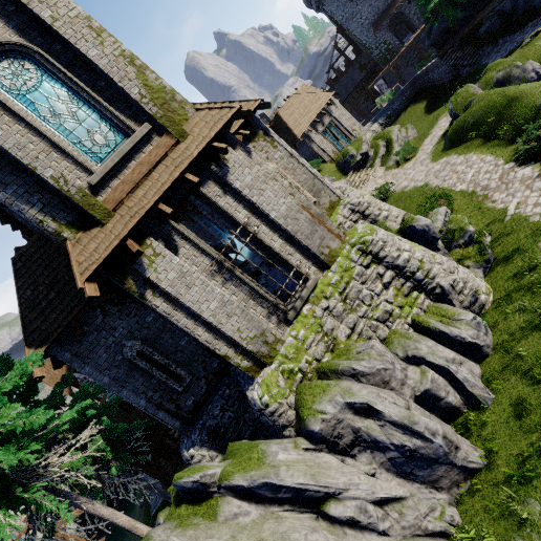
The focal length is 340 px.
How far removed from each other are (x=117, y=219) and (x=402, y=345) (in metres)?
9.33

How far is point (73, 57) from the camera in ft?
31.1

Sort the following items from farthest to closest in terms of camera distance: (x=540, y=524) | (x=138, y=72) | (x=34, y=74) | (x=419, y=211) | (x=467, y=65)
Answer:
1. (x=467, y=65)
2. (x=419, y=211)
3. (x=138, y=72)
4. (x=34, y=74)
5. (x=540, y=524)

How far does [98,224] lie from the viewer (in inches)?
367

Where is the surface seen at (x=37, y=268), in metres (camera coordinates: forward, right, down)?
(12.06, -8.38, -0.08)

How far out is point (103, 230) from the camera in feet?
30.3

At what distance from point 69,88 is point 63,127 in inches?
47.0

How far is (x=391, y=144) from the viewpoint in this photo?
1072 inches

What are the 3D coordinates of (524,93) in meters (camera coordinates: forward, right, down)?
(16.22, 12.47, -8.69)

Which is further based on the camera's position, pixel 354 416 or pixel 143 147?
pixel 143 147

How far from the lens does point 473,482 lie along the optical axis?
8621 millimetres

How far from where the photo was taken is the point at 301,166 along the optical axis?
1514 centimetres

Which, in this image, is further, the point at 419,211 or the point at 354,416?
the point at 419,211

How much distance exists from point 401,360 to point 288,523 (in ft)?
17.8

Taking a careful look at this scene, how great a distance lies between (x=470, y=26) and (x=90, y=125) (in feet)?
121

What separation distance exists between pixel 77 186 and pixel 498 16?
1421 inches

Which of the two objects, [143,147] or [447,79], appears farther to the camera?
[447,79]

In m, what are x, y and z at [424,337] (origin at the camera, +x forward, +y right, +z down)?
(10.89, 4.96, 2.13)

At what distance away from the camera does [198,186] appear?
9.82m

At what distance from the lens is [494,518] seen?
26.3ft

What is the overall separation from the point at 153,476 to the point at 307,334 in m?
11.8

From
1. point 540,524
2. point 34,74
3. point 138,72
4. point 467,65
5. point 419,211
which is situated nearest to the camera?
point 540,524

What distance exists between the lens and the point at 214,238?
40.4m
